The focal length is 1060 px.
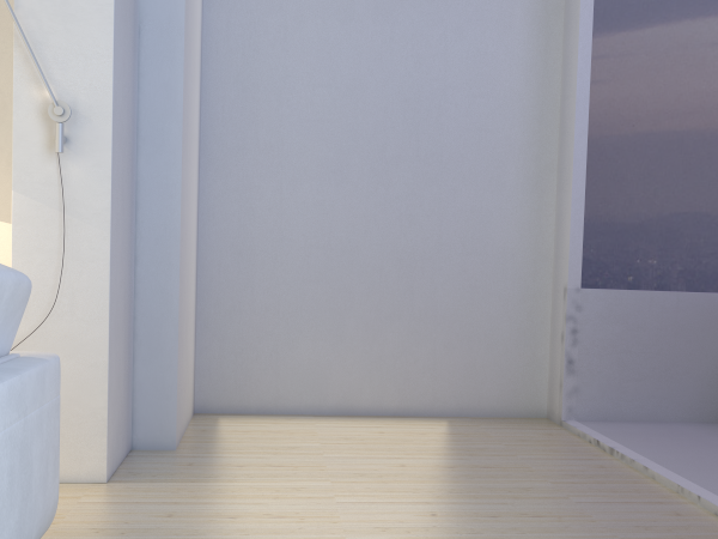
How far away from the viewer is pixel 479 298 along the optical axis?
611cm

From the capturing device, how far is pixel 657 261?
917 centimetres

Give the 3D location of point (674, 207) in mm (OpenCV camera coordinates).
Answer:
(2733, -539, 9066)

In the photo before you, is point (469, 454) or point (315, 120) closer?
point (469, 454)

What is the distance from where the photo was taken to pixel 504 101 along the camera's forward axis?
6.11m

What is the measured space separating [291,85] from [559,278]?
1848 mm

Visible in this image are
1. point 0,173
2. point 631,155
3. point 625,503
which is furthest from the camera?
point 631,155

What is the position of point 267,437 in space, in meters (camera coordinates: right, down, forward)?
(-0.45, 0.82, 5.21)

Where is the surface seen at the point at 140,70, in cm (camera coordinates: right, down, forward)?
(-95, -86, 480)

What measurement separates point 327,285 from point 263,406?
770mm

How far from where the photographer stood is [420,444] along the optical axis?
5105 millimetres

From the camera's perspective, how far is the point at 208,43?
598cm

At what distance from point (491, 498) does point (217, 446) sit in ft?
5.03

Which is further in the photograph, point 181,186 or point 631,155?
point 631,155

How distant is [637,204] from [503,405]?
3.85 m

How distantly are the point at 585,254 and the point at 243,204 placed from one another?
181 inches

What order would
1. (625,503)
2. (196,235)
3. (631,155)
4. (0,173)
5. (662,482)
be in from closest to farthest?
(625,503) → (662,482) → (0,173) → (196,235) → (631,155)

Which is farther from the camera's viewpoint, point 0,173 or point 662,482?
point 0,173

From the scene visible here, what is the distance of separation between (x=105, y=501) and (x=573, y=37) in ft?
12.0

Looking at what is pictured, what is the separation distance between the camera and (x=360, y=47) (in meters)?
6.05

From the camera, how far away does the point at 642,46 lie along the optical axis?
30.7ft

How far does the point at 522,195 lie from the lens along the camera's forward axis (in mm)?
6128

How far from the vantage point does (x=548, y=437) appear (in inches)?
213
